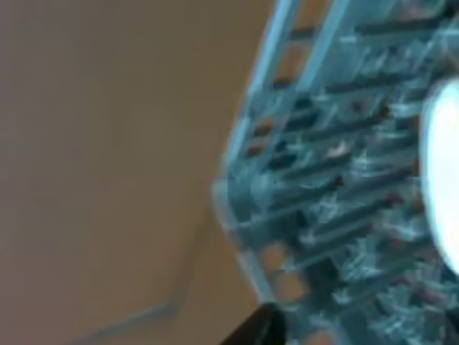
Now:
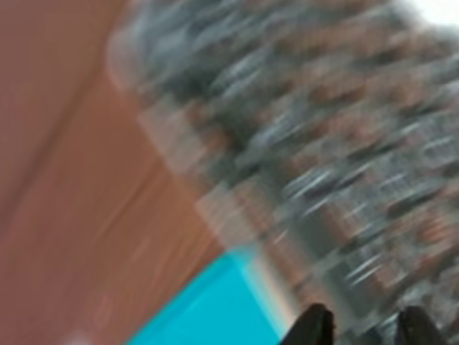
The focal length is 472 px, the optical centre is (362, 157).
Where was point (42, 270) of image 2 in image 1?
[196, 328]
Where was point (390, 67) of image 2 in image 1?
hidden
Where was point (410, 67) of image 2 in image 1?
out of view
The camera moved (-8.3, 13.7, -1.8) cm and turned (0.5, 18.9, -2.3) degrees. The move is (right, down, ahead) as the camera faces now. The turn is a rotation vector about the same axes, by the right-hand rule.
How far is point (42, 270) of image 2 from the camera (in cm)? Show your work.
Match in image 1: (196, 328)
Lens distortion: small
With the camera's turn undone = (196, 328) rotated by (-0.5, -18.9, 2.3) degrees = (-21, 357)
Parallax in y = 357 - 270 = 87 px
Pixels from centre = 357 - 157 = 200 px
Depth = (focal length × move down - pixels from centre × move ahead) / parallax = (472 × 13.7 - 200 × (-1.8)) / 87 = (6466.4 - (-360)) / 87 = 6826.4 / 87 = 78.5 cm
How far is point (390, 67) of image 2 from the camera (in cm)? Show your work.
Match in image 1: hidden, so can't triangulate
Depth by eye ≈ 39.2 cm
